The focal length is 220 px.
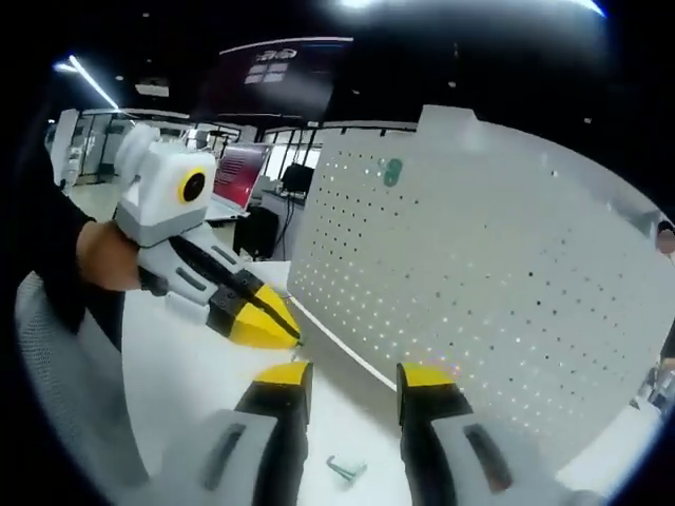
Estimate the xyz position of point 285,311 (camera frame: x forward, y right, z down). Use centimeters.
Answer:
(16.1, -5.0, 4.0)

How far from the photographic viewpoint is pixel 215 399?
20.1 cm

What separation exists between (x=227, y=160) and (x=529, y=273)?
3.180ft

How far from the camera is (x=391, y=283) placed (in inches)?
12.78

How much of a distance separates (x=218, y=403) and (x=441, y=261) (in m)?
0.341

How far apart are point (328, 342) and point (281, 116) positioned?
0.615 meters

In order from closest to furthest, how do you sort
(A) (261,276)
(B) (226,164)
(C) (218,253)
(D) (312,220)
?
(C) (218,253) → (D) (312,220) → (A) (261,276) → (B) (226,164)

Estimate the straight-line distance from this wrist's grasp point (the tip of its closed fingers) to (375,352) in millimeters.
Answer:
241

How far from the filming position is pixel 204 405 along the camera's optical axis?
18.3 cm

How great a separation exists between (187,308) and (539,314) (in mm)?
335

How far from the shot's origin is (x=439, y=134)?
2508 mm

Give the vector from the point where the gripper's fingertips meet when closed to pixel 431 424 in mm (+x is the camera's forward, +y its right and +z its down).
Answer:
(-77, 13, -5)

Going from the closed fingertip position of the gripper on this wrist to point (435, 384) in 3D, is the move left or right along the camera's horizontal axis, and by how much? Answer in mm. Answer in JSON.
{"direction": "right", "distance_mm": 24}

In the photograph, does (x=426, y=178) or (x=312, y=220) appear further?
(x=312, y=220)

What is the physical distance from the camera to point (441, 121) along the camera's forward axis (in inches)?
96.90

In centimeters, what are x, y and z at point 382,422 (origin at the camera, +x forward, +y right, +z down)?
(25.0, 4.3, 23.0)

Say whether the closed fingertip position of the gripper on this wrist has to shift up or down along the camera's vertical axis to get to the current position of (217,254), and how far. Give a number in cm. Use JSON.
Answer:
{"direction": "up", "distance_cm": 5.9}

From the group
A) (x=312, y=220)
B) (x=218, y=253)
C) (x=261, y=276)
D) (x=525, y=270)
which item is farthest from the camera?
(x=261, y=276)

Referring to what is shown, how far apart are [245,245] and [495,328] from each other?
2873 mm

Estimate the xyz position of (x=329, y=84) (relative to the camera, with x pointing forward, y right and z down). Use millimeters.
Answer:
(490, -63, -495)

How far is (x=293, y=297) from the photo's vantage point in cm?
49.3

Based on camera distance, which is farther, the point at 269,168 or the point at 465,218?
the point at 269,168

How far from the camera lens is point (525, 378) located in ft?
0.619

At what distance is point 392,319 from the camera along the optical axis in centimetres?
32.4

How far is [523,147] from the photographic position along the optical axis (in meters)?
1.787

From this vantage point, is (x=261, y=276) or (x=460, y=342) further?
(x=261, y=276)

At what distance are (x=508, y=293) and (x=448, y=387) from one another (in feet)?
0.673
